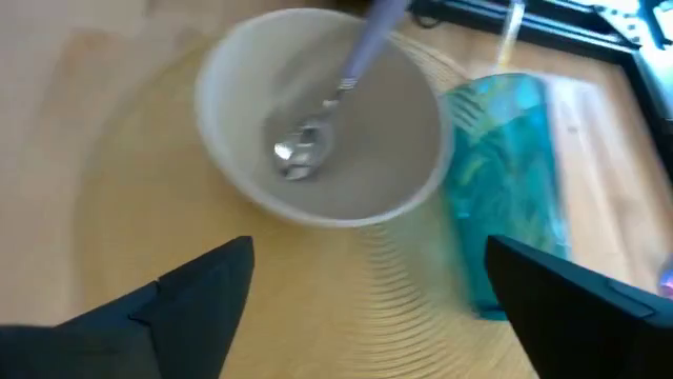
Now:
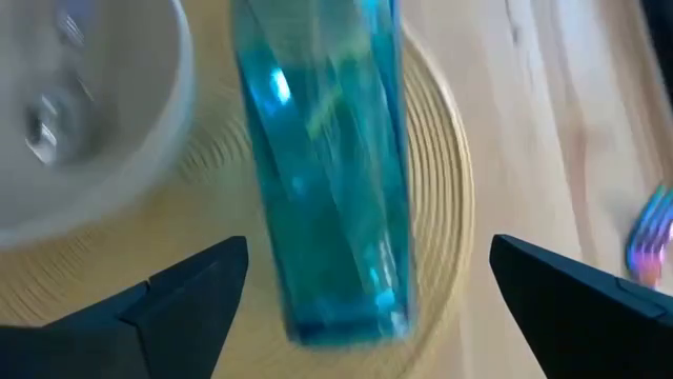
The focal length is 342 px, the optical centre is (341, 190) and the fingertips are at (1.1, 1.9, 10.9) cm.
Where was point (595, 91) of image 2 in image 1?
[625, 175]
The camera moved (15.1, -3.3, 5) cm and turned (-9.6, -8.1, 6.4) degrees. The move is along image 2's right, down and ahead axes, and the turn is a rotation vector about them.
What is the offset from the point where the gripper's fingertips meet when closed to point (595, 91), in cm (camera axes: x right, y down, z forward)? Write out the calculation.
Match in image 1: (625, 175)
Lens distortion: small
Corrected for the turn = (625, 175) rotated by (9.6, 8.1, -6.4) degrees = (722, 69)
Parallax in x = 722 − 595 = 127 px
Pixels from centre = 722 − 341 = 381 px
Depth = (focal length × move right − pixels from centre × move ahead) / parallax = (342 × 15.1 − 381 × 5) / 127 = (5164.2 − 1905) / 127 = 3259.2 / 127 = 25.7 cm
Right of the camera ≈ 19.4 cm
Down from the camera ≈ -7.6 cm
From the fingertips = (right, down, depth) − fingertips = (19.4, -7.6, 25.7) − (1.1, 1.9, 10.9) = (18.3, -9.5, 14.8) cm
Is that point where the fingertips would close? no
